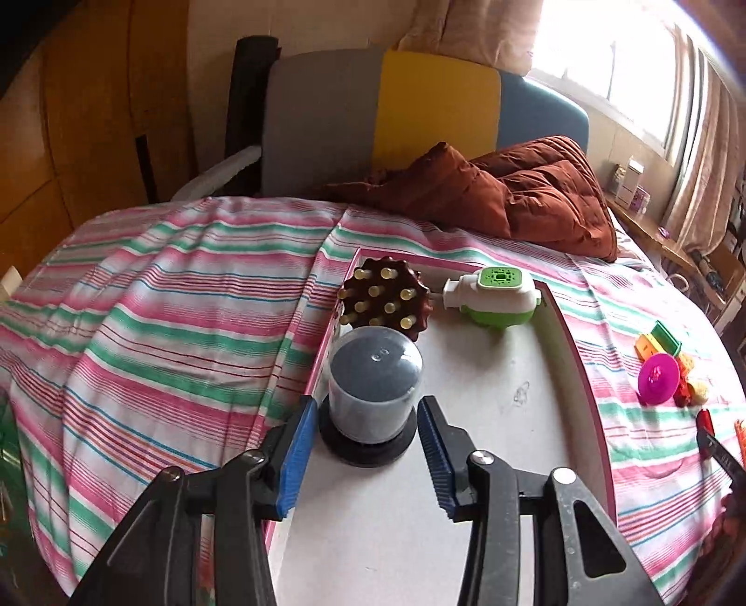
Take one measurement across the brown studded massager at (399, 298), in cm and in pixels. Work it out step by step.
True size ≈ 6.1 cm
Endpoints: (342, 286), (430, 305)
Size in the image = √((430 − 342)² + (305 − 286)²) = 90 px
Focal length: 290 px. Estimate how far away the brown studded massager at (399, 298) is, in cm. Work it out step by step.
Distance = focal length × true size ÷ size in the image = 290 × 6.1 ÷ 90 = 19.7 cm
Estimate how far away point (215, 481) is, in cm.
6.7
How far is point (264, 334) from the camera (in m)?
0.217
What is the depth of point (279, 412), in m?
0.167
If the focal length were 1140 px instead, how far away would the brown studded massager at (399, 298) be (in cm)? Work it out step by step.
Distance = focal length × true size ÷ size in the image = 1140 × 6.1 ÷ 90 = 77.3 cm
